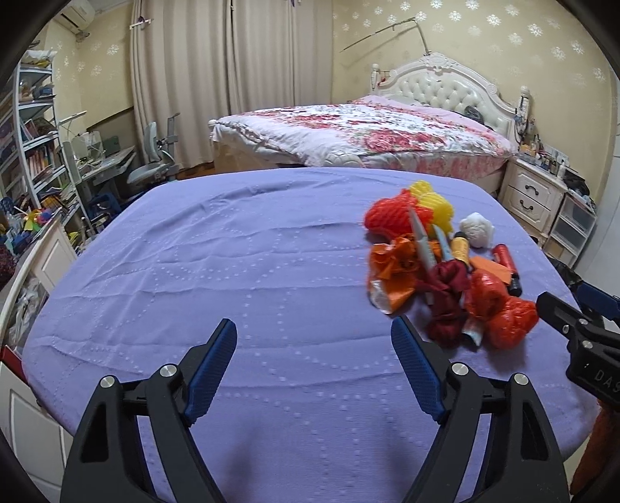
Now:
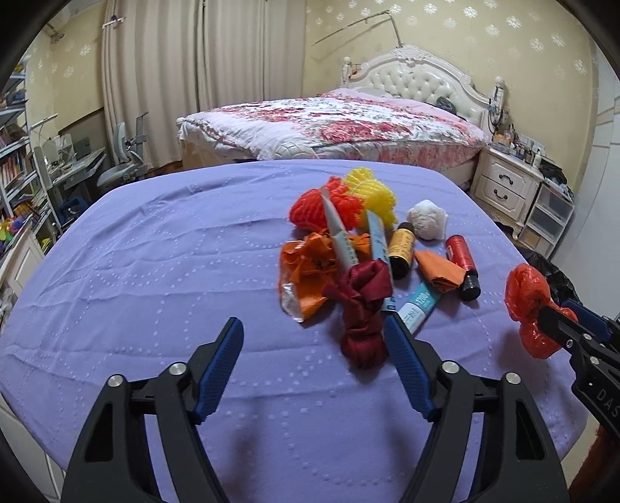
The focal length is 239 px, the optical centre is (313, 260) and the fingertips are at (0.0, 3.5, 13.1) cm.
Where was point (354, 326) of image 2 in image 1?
[444, 312]
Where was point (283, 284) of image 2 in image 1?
[372, 280]
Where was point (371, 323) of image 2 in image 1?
[455, 310]
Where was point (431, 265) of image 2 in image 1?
[485, 268]
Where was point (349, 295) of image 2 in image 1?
[440, 288]
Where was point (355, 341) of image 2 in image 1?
[443, 325]
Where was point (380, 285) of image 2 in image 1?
[462, 280]
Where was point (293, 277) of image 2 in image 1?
[383, 274]
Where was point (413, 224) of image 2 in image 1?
[466, 233]
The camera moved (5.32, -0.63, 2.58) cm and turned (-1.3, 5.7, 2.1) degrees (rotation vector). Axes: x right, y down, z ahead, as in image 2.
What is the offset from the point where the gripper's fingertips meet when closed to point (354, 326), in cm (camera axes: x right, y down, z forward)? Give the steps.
In image 1: (444, 312)
Lens distortion: too large to triangulate
Estimated depth ≈ 14.0 cm
Right of the camera ≈ 2.5 cm
Down from the camera ≈ 4.0 cm
Offset = (right, down, depth) - fingertips = (2.5, 4.0, 14.0) - (0.0, 3.5, 13.1) = (2.5, 0.5, 0.9) cm
Between the fingers? maybe
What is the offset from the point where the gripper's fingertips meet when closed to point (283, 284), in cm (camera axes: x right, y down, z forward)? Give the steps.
In image 1: (372, 280)
Lens distortion: small
Without the rotation = (372, 280) rotated by (1.3, -5.7, -2.1) degrees = (348, 273)
Parallax in x = 348 - 283 = 65 px
Pixels from centre = 348 - 313 = 35 px
Depth = (focal length · move right - pixels from centre · move ahead) / parallax = (239 · 5.32 - 35 · 2.58) / 65 = (1271.48 - 90.3) / 65 = 1181.18 / 65 = 18.2 cm
Right of the camera = (x - centre x) · depth / focal length = (283 - 313) · 18.2 / 239 = -2.3 cm
Down from the camera = (y - centre y) · depth / focal length = (284 - 260) · 18.2 / 239 = 1.8 cm
Offset = (right, down, depth) - fingertips = (-2.3, 1.8, 18.2) - (0.0, 3.5, 13.1) = (-2.3, -1.7, 5.1) cm
Between the fingers? no
